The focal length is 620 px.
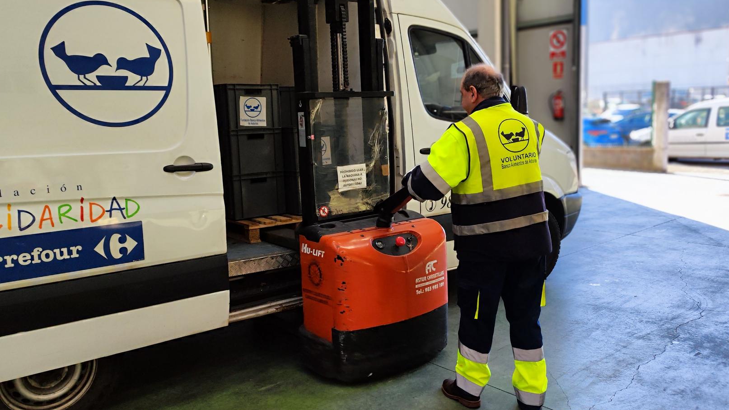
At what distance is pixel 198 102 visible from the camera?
3167 mm

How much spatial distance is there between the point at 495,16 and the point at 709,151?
6288 millimetres

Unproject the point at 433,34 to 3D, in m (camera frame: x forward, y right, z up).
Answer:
(4.57, 0.52, 1.26)

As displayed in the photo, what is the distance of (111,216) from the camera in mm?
2896

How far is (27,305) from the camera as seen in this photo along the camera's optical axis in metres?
2.69

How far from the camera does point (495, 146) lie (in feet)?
9.75

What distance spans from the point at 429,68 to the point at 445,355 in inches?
81.0

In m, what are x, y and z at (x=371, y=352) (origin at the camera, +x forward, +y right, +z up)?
(3.44, 0.04, -0.83)

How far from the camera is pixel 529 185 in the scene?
3.03 m

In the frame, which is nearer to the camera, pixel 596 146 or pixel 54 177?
pixel 54 177

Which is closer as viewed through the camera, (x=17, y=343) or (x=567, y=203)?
(x=17, y=343)

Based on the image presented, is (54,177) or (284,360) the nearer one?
(54,177)

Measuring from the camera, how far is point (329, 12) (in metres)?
3.67

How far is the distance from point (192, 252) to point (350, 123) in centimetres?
119

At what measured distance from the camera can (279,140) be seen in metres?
4.51

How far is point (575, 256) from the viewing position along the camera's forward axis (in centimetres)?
634

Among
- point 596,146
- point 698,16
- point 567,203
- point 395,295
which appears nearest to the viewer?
point 395,295

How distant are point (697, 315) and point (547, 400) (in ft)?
6.10

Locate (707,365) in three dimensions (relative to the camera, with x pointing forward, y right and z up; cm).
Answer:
(358, 203, -95)

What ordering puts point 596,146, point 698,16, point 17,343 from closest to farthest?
1. point 17,343
2. point 596,146
3. point 698,16

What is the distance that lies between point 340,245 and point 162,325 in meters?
0.99

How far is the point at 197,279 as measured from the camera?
3.16 m

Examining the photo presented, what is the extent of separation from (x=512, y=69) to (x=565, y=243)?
5.31 metres
